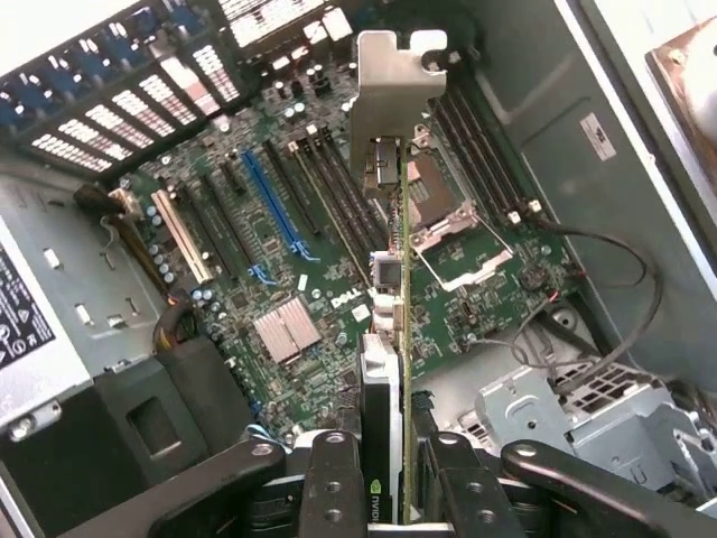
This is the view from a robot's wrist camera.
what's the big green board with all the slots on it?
a computer motherboard
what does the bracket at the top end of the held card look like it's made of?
metal
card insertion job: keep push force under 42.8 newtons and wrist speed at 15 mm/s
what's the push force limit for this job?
42.8 newtons
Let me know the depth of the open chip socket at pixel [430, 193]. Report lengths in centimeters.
It's about 38.4 centimeters away.
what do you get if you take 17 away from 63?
63 minus 17 is 46.
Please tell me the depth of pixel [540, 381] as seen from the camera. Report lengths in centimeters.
The depth is 30.7 centimeters.
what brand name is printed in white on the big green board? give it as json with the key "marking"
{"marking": "DELL"}
